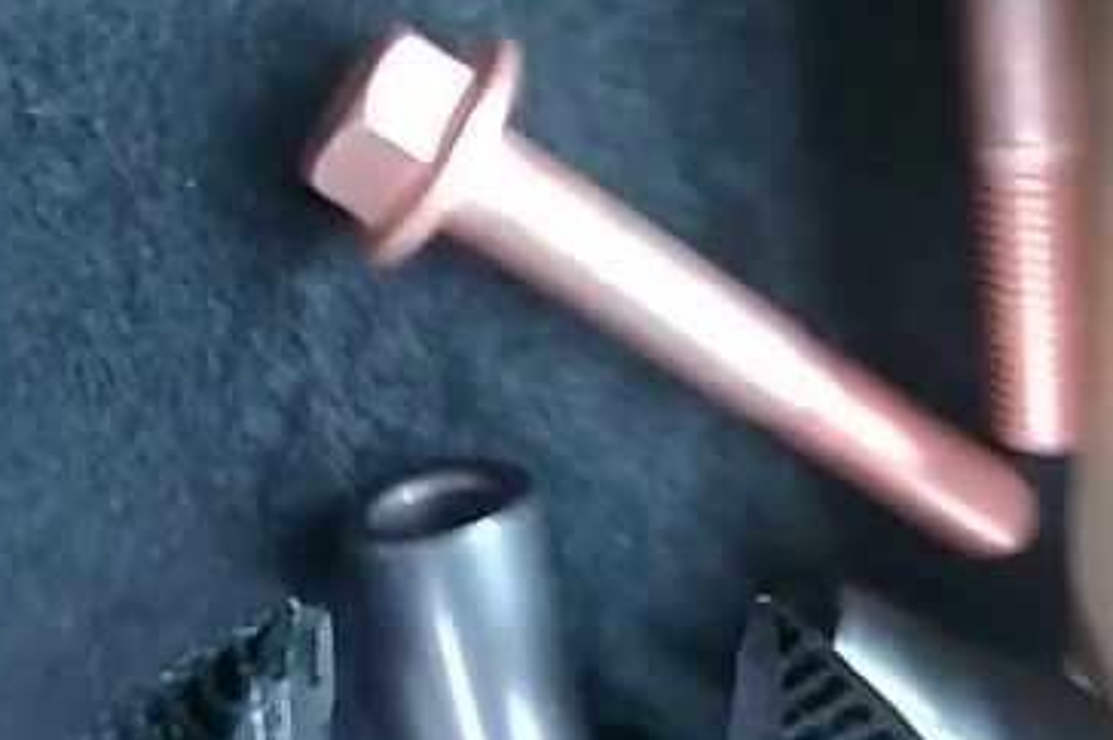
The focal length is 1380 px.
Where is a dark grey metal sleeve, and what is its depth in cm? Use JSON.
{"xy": [454, 622], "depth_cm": 13.7}
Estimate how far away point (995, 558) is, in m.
0.163
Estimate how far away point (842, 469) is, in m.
0.151
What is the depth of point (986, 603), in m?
0.167
